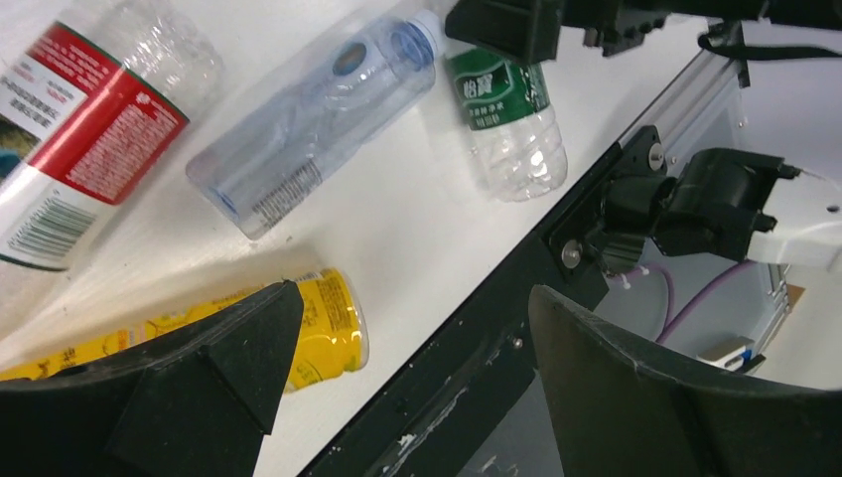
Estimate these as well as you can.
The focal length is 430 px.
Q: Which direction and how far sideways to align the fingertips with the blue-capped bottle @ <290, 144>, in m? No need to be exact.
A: 0.07 m left
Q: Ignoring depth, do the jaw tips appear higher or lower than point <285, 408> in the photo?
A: higher
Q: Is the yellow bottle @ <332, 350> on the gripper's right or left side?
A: left
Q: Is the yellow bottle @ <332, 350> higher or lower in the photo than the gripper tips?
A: lower
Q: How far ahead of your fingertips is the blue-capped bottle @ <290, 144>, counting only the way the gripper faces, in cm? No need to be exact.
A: 11 cm
